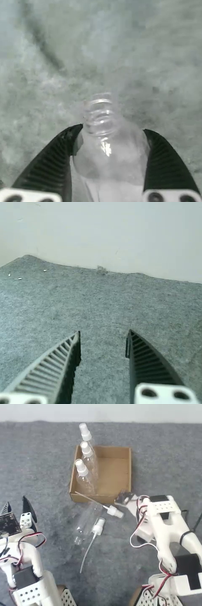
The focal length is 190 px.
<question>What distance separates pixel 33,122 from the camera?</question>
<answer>136 millimetres</answer>
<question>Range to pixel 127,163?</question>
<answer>110 millimetres</answer>
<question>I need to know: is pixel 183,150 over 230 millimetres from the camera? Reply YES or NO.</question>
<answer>NO</answer>
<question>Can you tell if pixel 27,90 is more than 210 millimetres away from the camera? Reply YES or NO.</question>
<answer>NO</answer>
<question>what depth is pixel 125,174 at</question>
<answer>110 millimetres</answer>
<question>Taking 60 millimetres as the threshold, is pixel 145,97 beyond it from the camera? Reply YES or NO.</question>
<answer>YES</answer>
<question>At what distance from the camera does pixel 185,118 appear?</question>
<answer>121 millimetres</answer>
